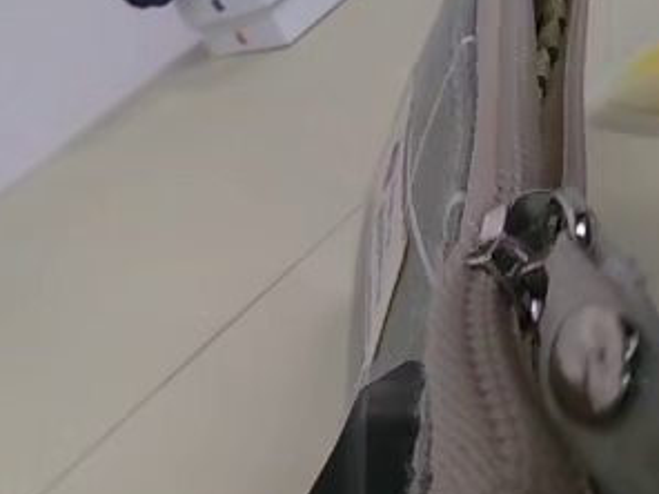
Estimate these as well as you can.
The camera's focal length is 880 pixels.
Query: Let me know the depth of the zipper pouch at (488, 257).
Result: 0.075 metres.
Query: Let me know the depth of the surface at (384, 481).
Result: 0.067 metres.
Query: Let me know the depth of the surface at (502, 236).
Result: 0.075 metres.
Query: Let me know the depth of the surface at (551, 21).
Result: 0.118 metres.
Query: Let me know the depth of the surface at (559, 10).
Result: 0.119 metres.
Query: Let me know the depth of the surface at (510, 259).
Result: 0.073 metres.
